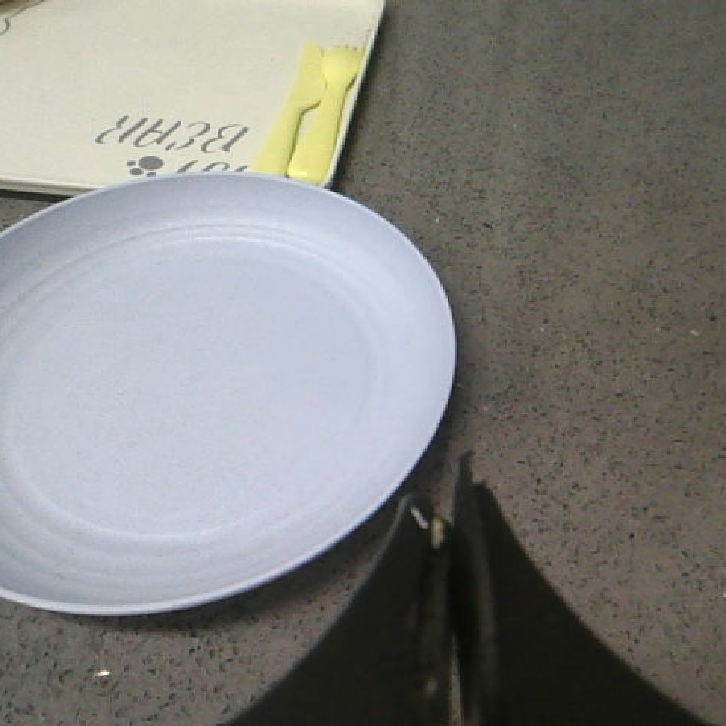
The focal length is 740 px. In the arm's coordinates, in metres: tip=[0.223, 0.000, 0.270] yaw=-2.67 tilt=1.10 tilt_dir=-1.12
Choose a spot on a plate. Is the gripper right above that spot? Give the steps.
Plate: pixel (206, 359)
Going straight down, the gripper lands: below the picture
Offset right in the picture ≈ -0.106 m
Offset up in the picture ≈ 0.169 m
Picture right, in the arm's axes = (cos(yaw), sin(yaw)) = (cos(-2.67), sin(-2.67)) = (-0.891, -0.454)
Picture up, in the arm's axes = (-sin(yaw), cos(yaw)) = (0.454, -0.891)
Move = offset right · picture right + offset up · picture up = -0.106 · (-0.891, -0.454) + 0.169 · (0.454, -0.891) = (0.171, -0.102) m
Goal = tip + move = (0.223, 0.000) + (0.171, -0.102) = (0.394, -0.102) m
Distance to move = √(0.171² + (-0.102)²) = 0.199 m
Lined up (within 0.02 m)? 0.199 ≥ 0.02, so no
